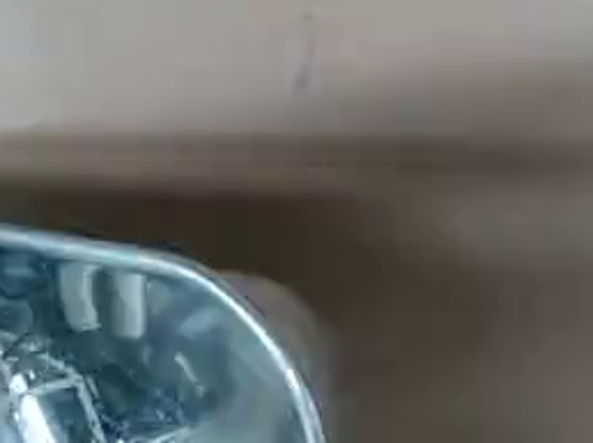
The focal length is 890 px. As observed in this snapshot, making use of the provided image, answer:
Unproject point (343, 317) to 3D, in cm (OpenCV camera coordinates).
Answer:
(1.5, 3.0, 27.2)

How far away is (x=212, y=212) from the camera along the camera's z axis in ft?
0.93

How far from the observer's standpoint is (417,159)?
9.93 inches

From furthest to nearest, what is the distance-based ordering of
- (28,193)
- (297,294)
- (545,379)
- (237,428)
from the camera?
(28,193), (297,294), (545,379), (237,428)

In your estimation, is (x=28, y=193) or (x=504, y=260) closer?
(x=504, y=260)

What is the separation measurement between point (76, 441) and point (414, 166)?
0.13 metres

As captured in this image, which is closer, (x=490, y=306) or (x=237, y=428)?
(x=237, y=428)

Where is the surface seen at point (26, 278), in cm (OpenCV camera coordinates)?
(-7.5, 1.7, 25.9)

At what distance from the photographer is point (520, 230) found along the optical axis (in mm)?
244

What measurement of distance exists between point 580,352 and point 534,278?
2.5cm

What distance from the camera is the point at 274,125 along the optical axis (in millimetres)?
268

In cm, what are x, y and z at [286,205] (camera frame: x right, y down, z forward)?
(-0.2, -0.4, 27.2)

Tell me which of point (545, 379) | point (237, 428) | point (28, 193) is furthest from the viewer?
point (28, 193)

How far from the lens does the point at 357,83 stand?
25.5 cm

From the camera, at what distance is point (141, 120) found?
0.29 m

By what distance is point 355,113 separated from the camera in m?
0.26

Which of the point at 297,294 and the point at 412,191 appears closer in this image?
the point at 412,191

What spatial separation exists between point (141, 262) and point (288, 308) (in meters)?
0.11

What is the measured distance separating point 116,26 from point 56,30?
0.02 meters

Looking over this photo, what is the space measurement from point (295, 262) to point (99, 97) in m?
0.08

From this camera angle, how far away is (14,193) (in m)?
0.31

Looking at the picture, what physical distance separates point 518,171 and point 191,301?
0.09m

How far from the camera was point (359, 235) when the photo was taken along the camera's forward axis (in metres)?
0.26
